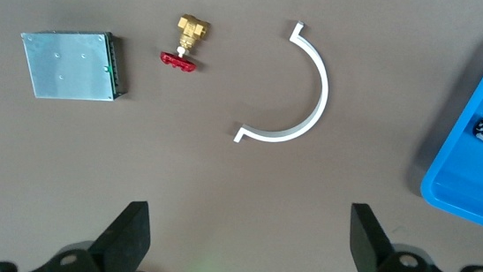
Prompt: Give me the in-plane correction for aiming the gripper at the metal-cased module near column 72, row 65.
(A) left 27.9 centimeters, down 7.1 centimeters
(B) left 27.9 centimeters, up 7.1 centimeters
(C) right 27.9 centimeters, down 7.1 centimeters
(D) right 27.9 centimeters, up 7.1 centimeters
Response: (B) left 27.9 centimeters, up 7.1 centimeters

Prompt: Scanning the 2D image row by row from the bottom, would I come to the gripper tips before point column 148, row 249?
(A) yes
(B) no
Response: (B) no

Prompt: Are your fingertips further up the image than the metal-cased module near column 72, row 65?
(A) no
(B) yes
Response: (A) no

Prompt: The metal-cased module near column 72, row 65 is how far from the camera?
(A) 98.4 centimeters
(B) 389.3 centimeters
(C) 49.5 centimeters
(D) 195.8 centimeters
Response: (C) 49.5 centimeters

